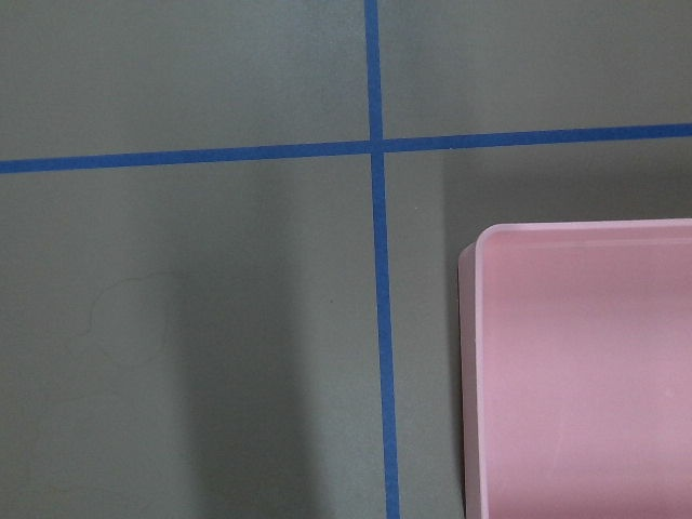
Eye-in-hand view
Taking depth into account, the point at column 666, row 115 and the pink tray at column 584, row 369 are 0.200m apart.
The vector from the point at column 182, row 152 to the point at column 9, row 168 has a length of 0.139m.
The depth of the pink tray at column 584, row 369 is 0.371m.
